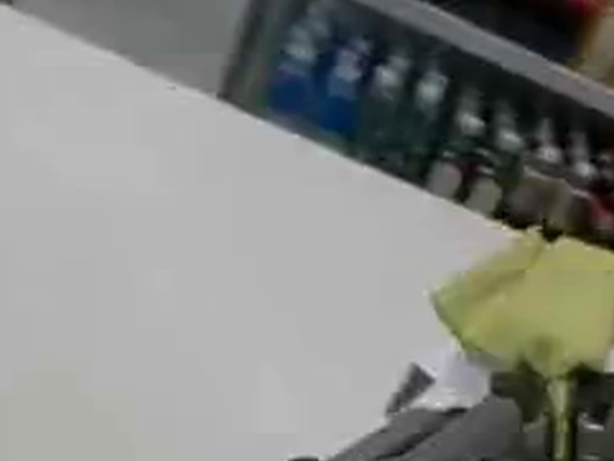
Query: Would the point at (82,426) be farther from the viewpoint than the point at (138,54)?
A: No B: Yes
Result: A
Query: What's the length of the vector from the point at (549,54) to the point at (245,138)?
A: 0.795 meters B: 0.466 meters C: 2.313 meters D: 1.356 meters
Result: A
Query: What's the z-distance of the point at (131,169) from the camera?
A: 0.560 meters B: 0.394 meters C: 0.797 meters D: 0.277 meters
Result: A
Query: If I'm looking through this camera, how far away is the point at (245,138)?
A: 0.637 meters B: 0.339 meters
Result: A
Query: At what distance from the camera does the point at (592,14) appear?
A: 1.251 meters B: 0.627 meters C: 0.158 meters D: 0.314 meters
Result: A
